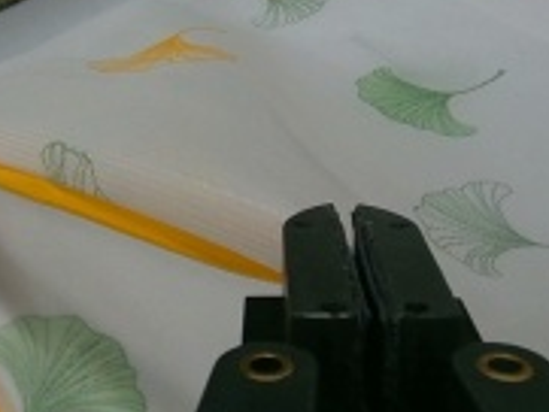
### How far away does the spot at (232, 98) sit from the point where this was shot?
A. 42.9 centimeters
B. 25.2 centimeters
B.

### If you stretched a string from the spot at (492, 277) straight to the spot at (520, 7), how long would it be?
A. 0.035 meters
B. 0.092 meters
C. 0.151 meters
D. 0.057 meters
C.

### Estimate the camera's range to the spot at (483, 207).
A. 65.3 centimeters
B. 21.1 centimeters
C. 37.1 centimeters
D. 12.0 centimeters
B.

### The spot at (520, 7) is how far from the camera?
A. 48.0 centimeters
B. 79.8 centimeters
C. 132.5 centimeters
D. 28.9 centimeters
D.

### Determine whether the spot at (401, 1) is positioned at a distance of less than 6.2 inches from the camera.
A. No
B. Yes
A.

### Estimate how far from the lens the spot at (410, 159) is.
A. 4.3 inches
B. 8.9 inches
B.

